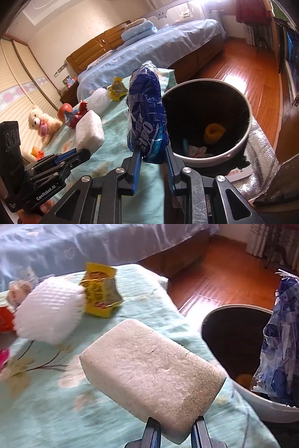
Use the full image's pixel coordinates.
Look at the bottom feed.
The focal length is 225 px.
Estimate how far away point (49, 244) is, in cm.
45.7
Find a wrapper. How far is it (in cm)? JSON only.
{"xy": [289, 349], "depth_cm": 15.2}
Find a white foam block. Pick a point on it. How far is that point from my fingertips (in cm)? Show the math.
Where the fingertips would meet: at (172, 424), depth ≈ 13.1 cm
White foam block: at (151, 375), depth ≈ 12.5 cm
Forward = object depth − fingertip depth = 12.5 − 13.1 = -0.6 cm
Right of the fingertips ≈ -1.2 cm
Down from the fingertips ≈ -3.0 cm
Distance = √(forward² + right² + down²) = √((-0.6)² + (-1.2)² + (-3.0)²) = 3.3 cm
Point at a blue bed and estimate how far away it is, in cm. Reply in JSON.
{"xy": [67, 244], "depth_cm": 50.5}
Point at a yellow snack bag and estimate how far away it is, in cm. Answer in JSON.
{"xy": [100, 294], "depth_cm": 24.4}
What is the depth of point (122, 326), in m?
0.144
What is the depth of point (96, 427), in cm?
16.4
